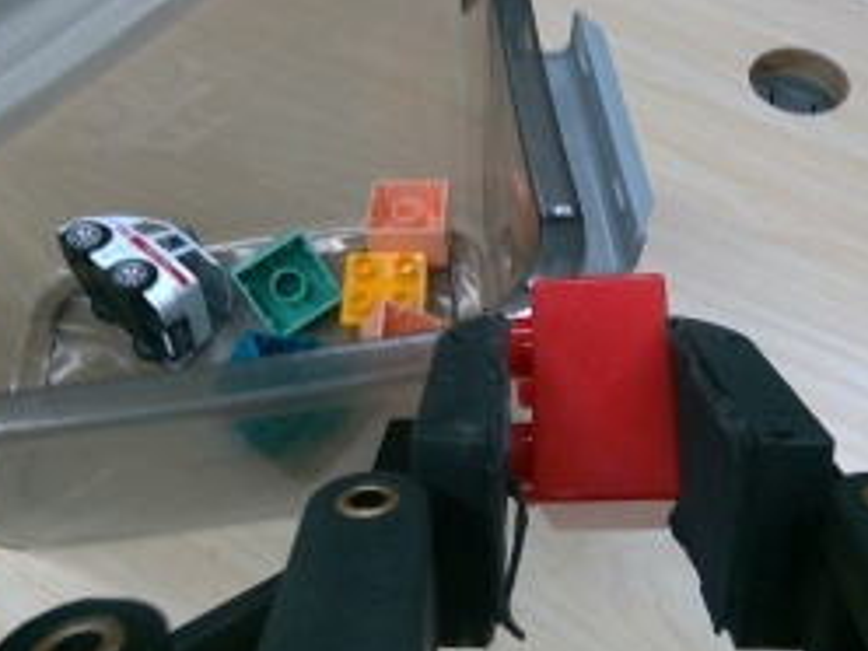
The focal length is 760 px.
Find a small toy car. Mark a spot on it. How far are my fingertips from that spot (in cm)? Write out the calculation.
Where the fingertips would meet: pixel (582, 387), depth ≈ 11.2 cm
Small toy car: pixel (152, 278), depth ≈ 27.5 cm
Ahead = object depth - fingertip depth = 27.5 - 11.2 = 16.3 cm
Right of the fingertips ≈ -14.3 cm
Down from the fingertips ≈ -2.8 cm
Straight-line distance = sqrt(ahead^2 + right^2 + down^2) = sqrt(16.3^2 + (-14.3)^2 + (-2.8)^2) = 21.9 cm
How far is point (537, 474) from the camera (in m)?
0.096
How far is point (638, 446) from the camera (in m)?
0.096
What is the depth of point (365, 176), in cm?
31.9
